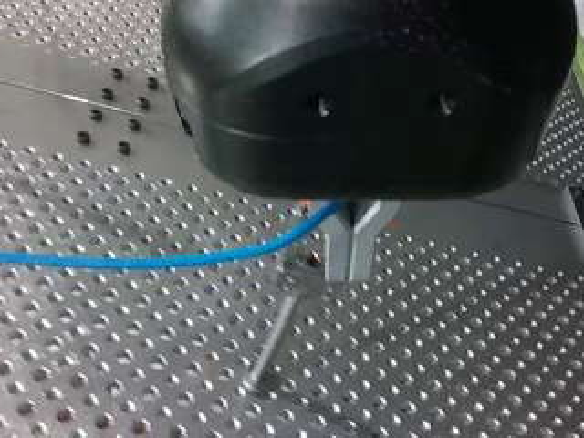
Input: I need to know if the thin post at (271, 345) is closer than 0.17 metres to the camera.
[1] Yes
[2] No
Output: [2]
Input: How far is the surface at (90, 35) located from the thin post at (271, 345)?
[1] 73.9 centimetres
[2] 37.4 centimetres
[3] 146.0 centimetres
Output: [2]
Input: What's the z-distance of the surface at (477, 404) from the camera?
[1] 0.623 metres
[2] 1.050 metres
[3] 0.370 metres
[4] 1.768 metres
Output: [3]
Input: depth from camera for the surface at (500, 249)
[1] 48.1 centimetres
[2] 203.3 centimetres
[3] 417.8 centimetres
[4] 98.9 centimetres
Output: [1]
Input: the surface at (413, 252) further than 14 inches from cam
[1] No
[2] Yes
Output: [2]
